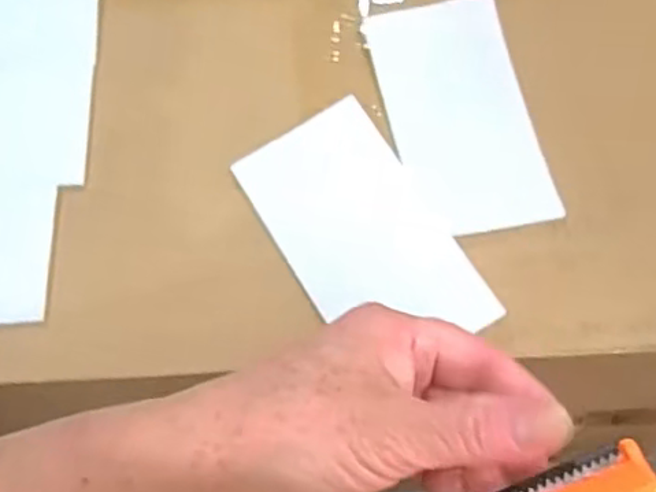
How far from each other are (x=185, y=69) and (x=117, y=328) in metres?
0.160

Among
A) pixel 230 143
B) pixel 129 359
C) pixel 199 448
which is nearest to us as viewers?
pixel 199 448

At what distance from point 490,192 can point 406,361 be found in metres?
0.189

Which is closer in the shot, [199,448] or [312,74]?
[199,448]

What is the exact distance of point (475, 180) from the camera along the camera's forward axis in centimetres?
42.7

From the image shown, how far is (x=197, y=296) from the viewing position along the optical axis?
15.84 inches

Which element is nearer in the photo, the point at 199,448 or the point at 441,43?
the point at 199,448

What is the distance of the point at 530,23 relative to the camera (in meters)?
0.468

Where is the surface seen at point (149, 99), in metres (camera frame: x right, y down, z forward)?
(-0.100, -0.082, 0.455)

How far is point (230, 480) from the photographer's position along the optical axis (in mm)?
236

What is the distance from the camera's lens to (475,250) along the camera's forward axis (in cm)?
41.2

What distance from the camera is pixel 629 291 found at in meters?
0.408

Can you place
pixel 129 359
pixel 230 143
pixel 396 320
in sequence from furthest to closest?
pixel 230 143 → pixel 129 359 → pixel 396 320

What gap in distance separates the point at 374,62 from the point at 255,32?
75mm

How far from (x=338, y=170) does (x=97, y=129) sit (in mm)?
137

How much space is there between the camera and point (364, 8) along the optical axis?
1.573 ft

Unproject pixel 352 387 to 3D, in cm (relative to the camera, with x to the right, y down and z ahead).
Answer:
(0.7, 4.3, 24.3)

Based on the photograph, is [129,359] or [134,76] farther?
[134,76]

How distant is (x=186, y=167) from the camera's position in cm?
43.7

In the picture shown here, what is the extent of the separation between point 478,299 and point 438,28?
0.171 meters

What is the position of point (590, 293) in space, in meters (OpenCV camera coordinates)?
(0.133, 0.024, 0.407)

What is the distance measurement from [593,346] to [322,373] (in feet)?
0.662

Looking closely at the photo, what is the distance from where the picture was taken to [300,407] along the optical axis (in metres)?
0.237
